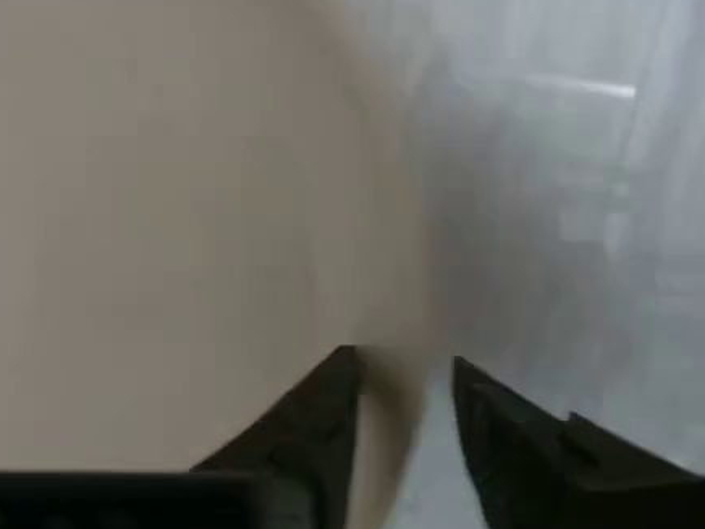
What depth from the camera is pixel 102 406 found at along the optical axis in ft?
0.445

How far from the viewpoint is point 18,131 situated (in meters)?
0.134

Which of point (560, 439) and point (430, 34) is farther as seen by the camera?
point (430, 34)

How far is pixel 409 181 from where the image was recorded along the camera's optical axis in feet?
0.406

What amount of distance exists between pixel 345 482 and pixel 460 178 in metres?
0.070

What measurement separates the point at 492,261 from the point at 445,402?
0.036 metres

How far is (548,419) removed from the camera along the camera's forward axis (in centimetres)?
7.2

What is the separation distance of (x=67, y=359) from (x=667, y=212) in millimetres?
149

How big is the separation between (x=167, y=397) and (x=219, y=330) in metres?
0.022

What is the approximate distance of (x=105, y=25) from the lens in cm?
12.7

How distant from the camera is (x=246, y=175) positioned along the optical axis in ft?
0.411

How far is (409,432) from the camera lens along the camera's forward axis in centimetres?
12.8

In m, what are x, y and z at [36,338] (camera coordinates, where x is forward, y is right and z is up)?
(0.138, -0.085, -0.020)

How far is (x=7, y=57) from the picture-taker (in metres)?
0.133

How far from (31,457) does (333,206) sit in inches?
4.24

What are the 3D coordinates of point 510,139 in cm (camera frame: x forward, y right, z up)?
(11.5, 3.4, 2.7)

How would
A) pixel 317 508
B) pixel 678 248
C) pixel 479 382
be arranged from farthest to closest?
1. pixel 678 248
2. pixel 479 382
3. pixel 317 508

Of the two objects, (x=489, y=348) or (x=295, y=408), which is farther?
(x=489, y=348)

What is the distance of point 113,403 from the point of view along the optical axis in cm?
13.5

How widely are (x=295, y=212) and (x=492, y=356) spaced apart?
2.26 inches

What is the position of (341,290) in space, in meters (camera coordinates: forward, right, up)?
(0.125, -0.003, -0.006)

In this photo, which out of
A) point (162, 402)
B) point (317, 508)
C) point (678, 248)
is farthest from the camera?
point (162, 402)
